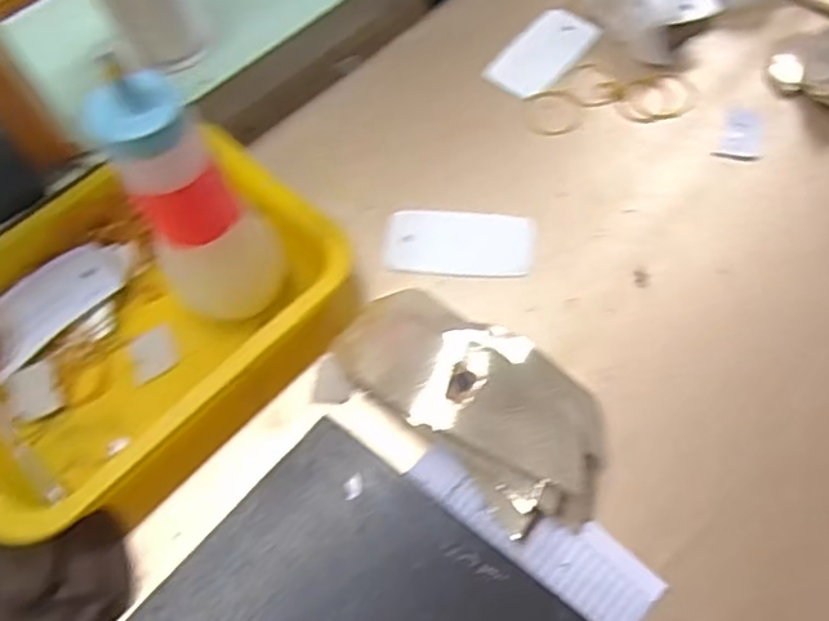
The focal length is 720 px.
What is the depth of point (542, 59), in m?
0.610
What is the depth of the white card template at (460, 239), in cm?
52.0
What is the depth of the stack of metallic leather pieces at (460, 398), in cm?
43.8
